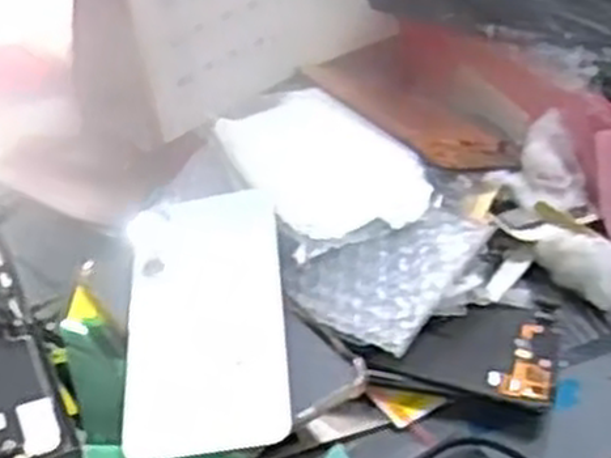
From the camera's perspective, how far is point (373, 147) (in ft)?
1.878

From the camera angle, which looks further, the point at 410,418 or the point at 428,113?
the point at 428,113

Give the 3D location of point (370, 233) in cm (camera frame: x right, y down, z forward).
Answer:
(3.3, 0.2, 52.8)

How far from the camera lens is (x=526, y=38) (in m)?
0.576

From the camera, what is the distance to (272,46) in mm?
649

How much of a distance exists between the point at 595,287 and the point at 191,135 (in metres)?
0.240

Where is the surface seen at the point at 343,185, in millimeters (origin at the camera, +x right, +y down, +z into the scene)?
(20, -24, 551)

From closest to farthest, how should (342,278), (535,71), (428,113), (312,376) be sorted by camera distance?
1. (312,376)
2. (342,278)
3. (535,71)
4. (428,113)

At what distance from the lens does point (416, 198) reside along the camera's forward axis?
543 millimetres

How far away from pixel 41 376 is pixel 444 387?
0.626ft

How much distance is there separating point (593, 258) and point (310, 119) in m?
0.169

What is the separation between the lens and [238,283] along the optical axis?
0.510 metres

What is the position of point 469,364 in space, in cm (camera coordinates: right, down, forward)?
(7.7, 6.4, 50.7)

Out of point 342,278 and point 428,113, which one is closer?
point 342,278

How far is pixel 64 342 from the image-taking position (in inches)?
19.68

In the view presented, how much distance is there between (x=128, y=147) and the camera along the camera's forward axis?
0.620 meters

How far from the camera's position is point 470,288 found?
0.533 m

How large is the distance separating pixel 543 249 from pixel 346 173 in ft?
0.366

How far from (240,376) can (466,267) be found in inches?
5.26

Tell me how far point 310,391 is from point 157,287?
10.4 cm

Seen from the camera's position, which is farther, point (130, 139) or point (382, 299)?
point (130, 139)

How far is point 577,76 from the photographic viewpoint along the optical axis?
0.561 m

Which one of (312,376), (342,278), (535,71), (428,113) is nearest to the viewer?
(312,376)
